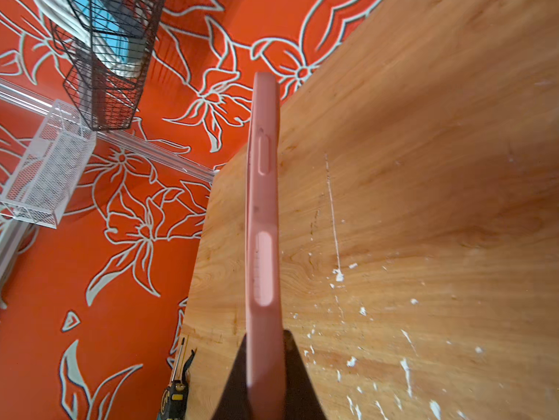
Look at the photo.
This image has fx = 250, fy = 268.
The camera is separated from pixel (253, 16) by 0.423 m.
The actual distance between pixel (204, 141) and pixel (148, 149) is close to 0.199 m.
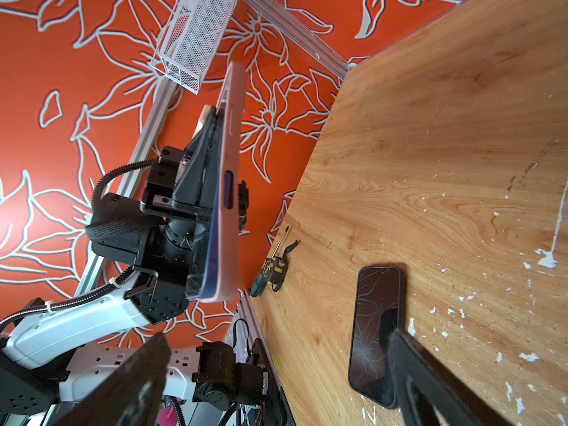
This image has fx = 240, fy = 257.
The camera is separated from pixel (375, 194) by 0.421 m.
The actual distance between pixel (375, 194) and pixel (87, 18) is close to 0.736 m.
